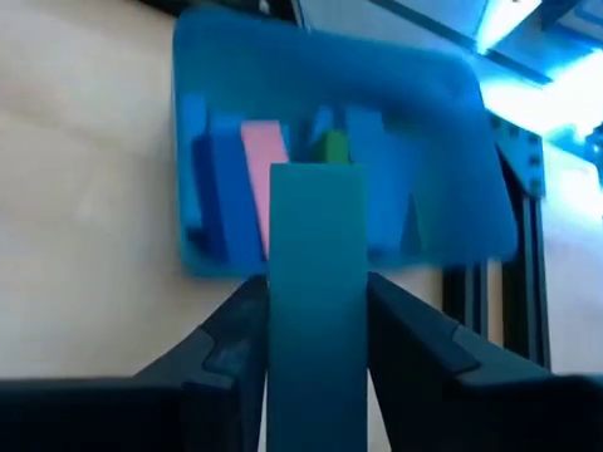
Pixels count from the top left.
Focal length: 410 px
At what distance from the camera does the point at (205, 242) appear? I need it in cm.
Answer:
20.2 cm
Tell me the distance between the camera and the point at (55, 185). I need it in cm.
Answer:
20.4 cm
How much distance separates the camera from the point at (148, 132)? I need it in cm.
Answer:
23.2 cm
For this photo, is the blue tray at (451, 93) or the long teal-blue block at (315, 301) closer to the camera?
Answer:
the long teal-blue block
What depth would a depth sensor at the camera report for the point at (328, 353)? I need it in cm.
Answer:
9.4 cm
How much distance separates the camera from the point at (519, 293)? I need it in cm.
Answer:
29.3 cm
Tell me how far into the scene the point at (411, 74) sits, measured from the camera. I need it in cm.
Answer:
26.5 cm
Quick check: how far is the long teal-blue block at (315, 301) from the point at (55, 185)? I need it in cm.
Answer:
17.5 cm
